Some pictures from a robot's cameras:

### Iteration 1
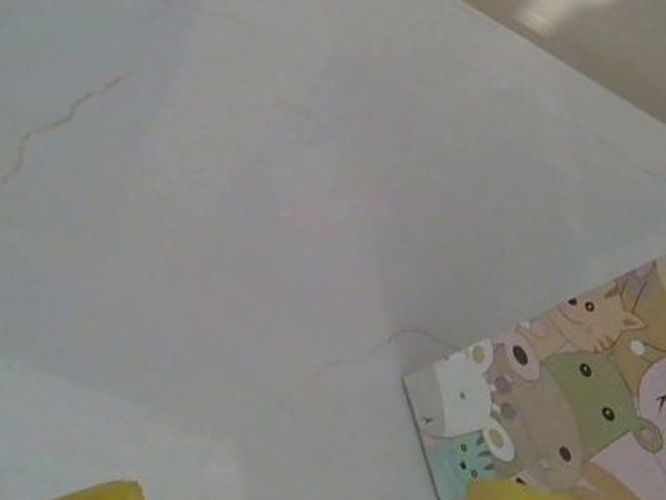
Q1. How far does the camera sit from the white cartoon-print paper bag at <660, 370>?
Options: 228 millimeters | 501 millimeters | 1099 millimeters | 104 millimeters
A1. 228 millimeters

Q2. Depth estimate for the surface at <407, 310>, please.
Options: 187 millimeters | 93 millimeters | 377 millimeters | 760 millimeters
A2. 377 millimeters


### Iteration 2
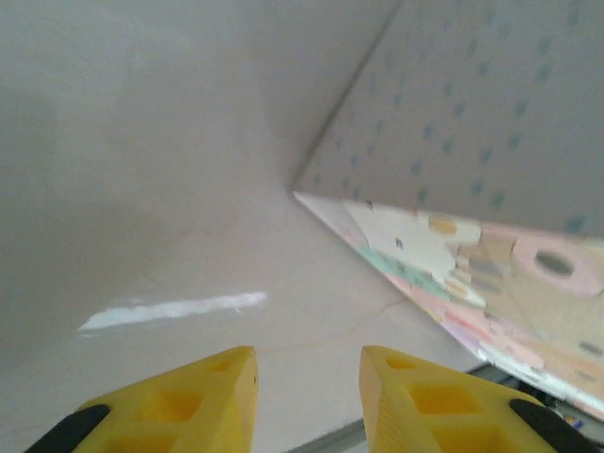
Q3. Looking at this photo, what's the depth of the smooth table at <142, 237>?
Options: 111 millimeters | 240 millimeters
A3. 111 millimeters

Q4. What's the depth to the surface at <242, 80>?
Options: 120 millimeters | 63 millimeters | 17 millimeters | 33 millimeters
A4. 120 millimeters


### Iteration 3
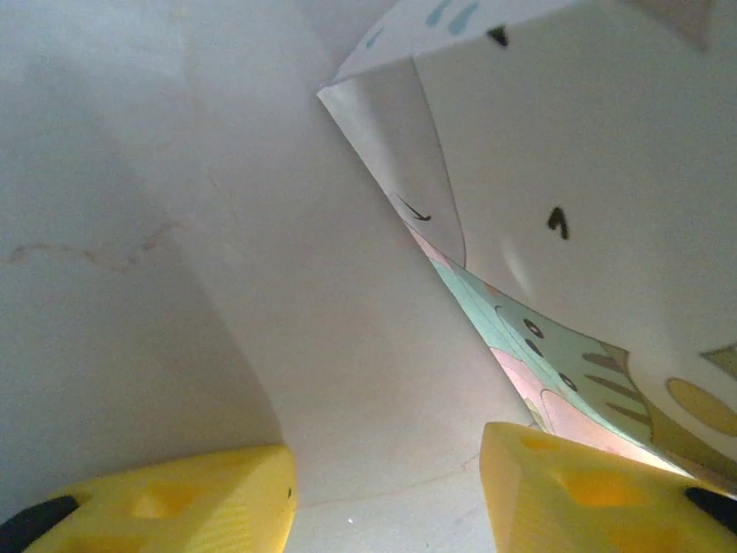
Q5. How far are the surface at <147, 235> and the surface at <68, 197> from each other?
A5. 11 millimeters.

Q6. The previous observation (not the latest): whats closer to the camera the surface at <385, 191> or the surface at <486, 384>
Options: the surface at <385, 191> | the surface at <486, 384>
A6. the surface at <486, 384>

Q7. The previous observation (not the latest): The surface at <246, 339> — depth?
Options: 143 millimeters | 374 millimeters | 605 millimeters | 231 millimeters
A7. 143 millimeters

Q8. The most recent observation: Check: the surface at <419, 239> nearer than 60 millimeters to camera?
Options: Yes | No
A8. No

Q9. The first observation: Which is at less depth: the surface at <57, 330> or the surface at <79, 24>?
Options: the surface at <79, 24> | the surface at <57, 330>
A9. the surface at <57, 330>

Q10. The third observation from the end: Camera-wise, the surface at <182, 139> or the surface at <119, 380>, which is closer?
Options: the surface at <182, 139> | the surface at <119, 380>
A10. the surface at <119, 380>

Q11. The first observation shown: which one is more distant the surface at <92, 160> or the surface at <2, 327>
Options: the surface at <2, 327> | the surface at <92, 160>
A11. the surface at <92, 160>

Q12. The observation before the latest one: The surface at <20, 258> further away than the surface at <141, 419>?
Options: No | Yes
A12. Yes

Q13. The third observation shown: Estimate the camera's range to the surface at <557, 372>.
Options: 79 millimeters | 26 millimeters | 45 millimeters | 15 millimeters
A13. 79 millimeters

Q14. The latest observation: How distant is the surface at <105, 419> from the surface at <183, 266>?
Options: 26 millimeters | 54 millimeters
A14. 26 millimeters

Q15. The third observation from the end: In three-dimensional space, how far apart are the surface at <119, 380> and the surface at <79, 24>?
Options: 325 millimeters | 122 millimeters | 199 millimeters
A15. 199 millimeters

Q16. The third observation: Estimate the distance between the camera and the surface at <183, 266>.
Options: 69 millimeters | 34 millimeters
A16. 69 millimeters

